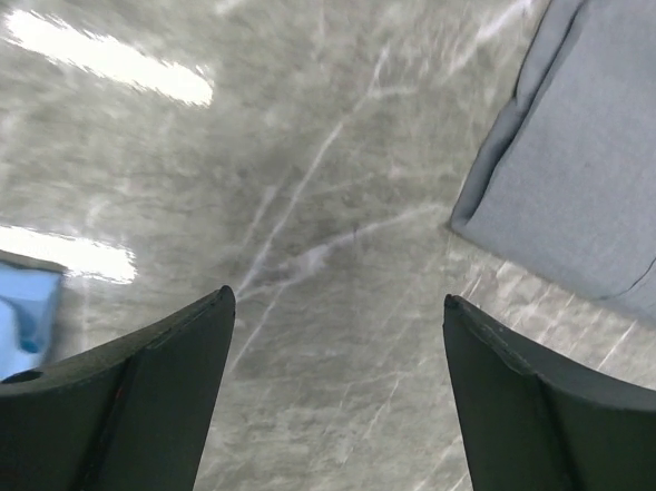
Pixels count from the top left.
Would you say the grey cloth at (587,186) is less than 350 mm from the gripper's fingertips?

Yes

